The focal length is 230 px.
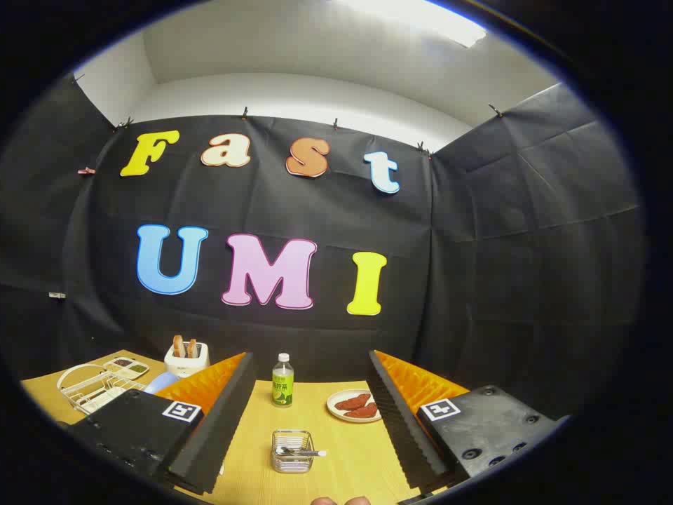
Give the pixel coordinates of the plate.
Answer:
[160, 381]

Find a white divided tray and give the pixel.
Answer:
(127, 366)

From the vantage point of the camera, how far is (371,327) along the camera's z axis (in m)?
0.912

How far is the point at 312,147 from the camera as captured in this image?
3.207ft

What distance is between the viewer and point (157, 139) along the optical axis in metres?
0.751

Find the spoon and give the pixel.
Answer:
(295, 452)

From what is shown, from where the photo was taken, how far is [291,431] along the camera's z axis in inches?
15.88

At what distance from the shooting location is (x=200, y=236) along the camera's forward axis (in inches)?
30.19

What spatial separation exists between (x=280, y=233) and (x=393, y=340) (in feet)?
2.353

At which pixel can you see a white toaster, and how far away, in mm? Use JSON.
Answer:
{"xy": [187, 362], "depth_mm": 444}

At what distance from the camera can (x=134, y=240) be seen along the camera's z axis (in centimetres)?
67.3

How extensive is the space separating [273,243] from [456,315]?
33.58 inches

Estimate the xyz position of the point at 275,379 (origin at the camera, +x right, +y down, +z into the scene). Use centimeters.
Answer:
(-15.8, 39.1, 51.4)

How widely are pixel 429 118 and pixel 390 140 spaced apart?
666 mm

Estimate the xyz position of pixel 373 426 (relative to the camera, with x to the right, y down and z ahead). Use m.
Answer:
(0.115, 0.529, 0.434)

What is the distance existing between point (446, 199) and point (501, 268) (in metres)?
0.511

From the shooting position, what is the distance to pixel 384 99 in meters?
1.279

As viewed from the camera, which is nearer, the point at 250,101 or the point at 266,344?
the point at 266,344

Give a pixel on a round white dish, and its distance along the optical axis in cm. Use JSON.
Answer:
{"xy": [336, 406], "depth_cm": 53.9}

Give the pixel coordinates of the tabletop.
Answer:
(352, 456)

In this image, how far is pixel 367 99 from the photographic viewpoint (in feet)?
4.050

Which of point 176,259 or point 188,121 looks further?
point 188,121

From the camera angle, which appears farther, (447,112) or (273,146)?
(447,112)
